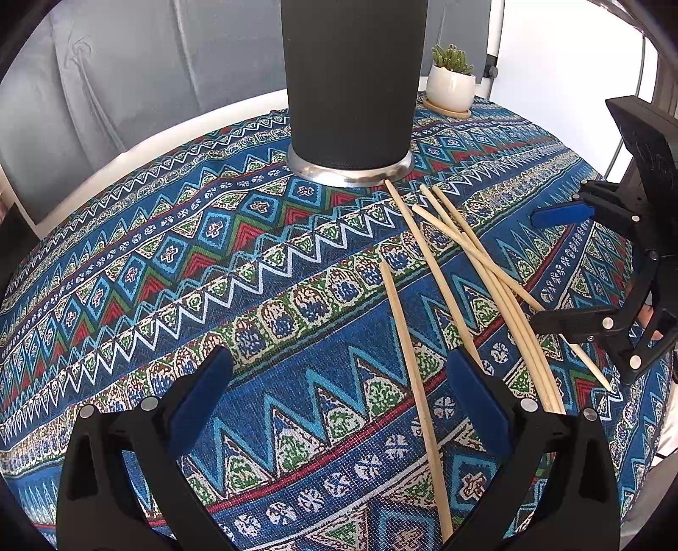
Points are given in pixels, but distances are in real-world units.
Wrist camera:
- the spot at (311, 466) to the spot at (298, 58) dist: 22.5 centimeters.
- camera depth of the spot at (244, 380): 10.8 centimeters.
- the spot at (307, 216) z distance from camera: 17.0 centimeters.
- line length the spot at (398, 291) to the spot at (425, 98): 37.1 centimeters.
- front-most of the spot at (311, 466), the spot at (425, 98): The spot at (311, 466).
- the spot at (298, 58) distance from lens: 12.6 centimeters.
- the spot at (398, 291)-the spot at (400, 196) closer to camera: The spot at (398, 291).
